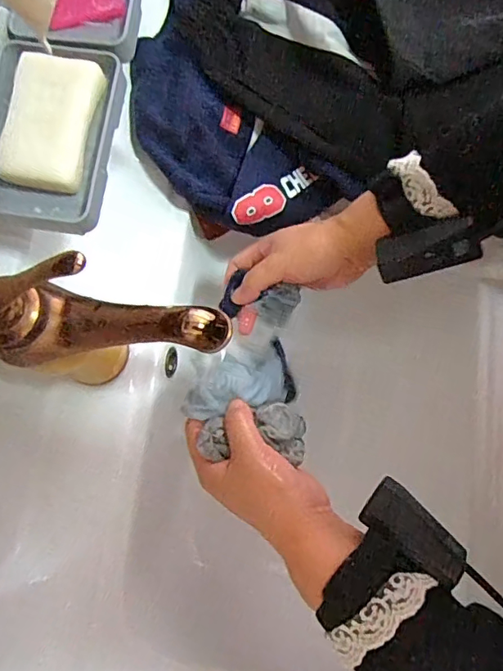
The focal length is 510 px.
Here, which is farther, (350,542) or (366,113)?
(366,113)

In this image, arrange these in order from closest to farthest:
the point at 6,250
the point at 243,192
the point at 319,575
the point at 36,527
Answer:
1. the point at 319,575
2. the point at 6,250
3. the point at 36,527
4. the point at 243,192

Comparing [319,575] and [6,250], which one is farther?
[6,250]

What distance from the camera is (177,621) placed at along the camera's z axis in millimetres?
466

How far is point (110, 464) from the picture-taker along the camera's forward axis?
49.4 cm

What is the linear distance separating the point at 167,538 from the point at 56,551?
9.6cm

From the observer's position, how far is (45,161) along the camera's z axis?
13.56 inches

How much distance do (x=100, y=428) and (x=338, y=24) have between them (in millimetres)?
445

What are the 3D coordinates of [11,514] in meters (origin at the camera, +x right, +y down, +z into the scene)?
(-0.202, 0.150, 0.449)

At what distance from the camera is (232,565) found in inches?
19.57

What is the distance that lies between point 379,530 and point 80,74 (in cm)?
37.1

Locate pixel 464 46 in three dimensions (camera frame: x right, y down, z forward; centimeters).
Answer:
(19.9, -27.0, 45.3)

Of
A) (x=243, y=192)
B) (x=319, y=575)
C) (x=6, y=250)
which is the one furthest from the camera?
(x=243, y=192)

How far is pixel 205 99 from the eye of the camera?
0.512 meters

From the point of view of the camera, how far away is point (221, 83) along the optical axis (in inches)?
20.13

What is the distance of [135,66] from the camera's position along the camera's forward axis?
0.503m

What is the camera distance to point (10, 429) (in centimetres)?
46.1

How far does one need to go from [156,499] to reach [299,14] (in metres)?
0.493

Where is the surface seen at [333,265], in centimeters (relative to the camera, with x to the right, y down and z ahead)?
(6.7, -5.7, 40.6)

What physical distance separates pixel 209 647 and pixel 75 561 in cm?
13.9

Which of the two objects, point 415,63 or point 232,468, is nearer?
point 232,468

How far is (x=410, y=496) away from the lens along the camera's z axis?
34.7 cm

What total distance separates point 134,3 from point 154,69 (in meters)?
0.122
